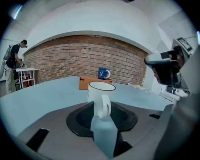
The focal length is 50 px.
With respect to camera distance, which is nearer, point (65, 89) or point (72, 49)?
point (65, 89)

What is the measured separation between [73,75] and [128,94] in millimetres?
747

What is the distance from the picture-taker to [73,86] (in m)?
0.301

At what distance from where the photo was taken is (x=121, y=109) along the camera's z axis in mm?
65

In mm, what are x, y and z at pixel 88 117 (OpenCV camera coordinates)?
(-22, 69, 73)

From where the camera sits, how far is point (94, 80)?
0.976 ft

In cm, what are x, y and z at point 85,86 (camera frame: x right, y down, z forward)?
(-9.0, 4.3, 28.5)

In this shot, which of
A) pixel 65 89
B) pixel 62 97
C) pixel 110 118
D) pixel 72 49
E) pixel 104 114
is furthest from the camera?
pixel 72 49

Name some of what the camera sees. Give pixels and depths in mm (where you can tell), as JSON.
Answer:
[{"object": "blue cup", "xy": [103, 73], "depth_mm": 334}, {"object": "person", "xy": [14, 61]}, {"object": "orange tray", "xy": [83, 84], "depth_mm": 276}]

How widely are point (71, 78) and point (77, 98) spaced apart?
15.06 inches

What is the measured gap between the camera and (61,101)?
141 millimetres

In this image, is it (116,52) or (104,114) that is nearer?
(104,114)

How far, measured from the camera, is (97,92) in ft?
0.329

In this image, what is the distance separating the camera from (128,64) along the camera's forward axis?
0.661 metres

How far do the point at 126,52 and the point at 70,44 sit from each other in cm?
90.9

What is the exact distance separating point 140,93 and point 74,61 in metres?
0.947

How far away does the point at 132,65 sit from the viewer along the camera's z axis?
663mm

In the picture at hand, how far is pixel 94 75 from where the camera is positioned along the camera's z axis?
2.245 feet
